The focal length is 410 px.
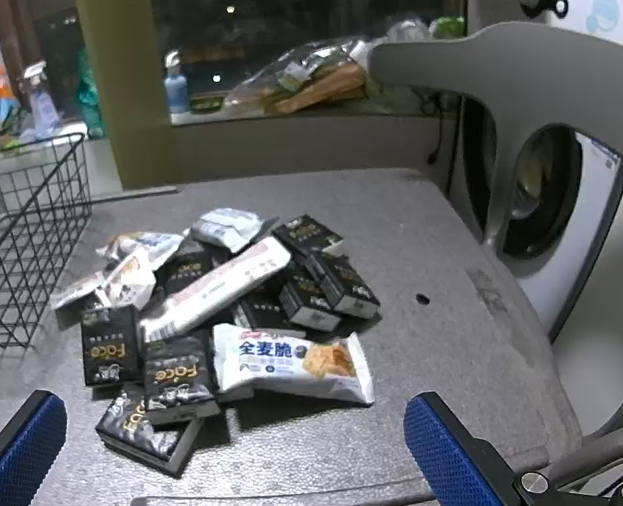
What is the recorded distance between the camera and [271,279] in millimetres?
349

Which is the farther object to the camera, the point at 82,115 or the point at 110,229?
the point at 82,115

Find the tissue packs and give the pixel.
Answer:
(178,375)

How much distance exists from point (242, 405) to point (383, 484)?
12.3 centimetres

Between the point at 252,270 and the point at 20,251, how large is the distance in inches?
14.19

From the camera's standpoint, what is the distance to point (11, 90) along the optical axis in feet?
2.889

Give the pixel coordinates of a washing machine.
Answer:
(542, 202)

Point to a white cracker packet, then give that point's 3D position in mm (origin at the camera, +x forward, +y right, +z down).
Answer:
(289,365), at (280, -14, 79)

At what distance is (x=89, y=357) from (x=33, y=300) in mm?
162

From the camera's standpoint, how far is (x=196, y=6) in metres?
1.015

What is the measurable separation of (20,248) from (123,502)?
40.1 centimetres

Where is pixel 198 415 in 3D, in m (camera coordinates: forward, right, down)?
(0.258, -0.075, 0.112)

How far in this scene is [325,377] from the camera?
284mm

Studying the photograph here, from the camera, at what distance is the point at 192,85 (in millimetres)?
1121

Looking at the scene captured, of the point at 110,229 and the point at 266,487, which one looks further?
the point at 110,229

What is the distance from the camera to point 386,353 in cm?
34.1

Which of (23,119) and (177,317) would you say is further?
(23,119)

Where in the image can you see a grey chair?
[602, 129]

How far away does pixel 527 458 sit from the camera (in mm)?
253

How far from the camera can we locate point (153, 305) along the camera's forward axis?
0.333 metres

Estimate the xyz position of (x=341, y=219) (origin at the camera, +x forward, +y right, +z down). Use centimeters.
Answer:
(50.6, 3.7, -4.1)
